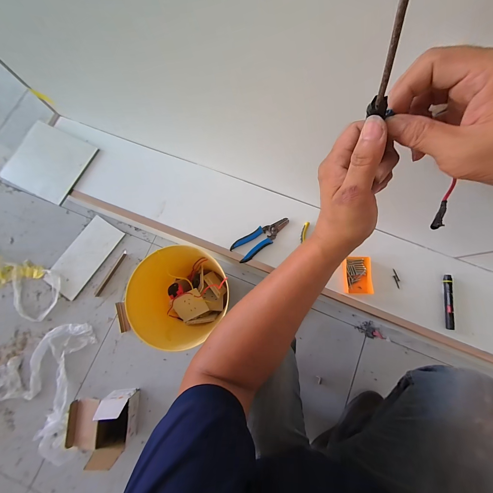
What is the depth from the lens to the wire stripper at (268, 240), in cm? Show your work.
Edge pixels: (239, 261), (288, 223)
Physical size parallel to the image plane ≈ 16.8 cm
Size in pixels = √((288 − 239)² + (261 − 223)²) = 62 px
Focal length ≈ 220 px
Depth = focal length × physical size ÷ size in pixels = 220 × 16.8 ÷ 62 = 59.6 cm
